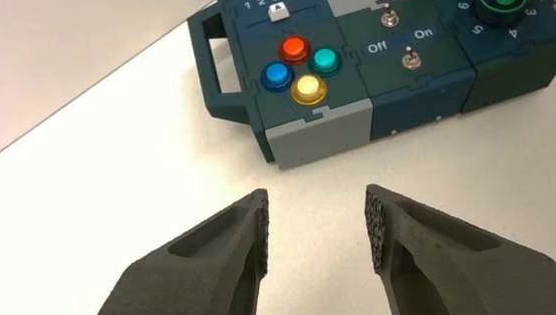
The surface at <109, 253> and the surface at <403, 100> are 33.2 centimetres apart.
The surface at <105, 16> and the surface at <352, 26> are 28.0 centimetres apart.
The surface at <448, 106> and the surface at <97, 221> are 38.6 centimetres apart.
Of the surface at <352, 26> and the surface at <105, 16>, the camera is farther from the surface at <105, 16>.
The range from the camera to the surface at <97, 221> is 47.2 centimetres.
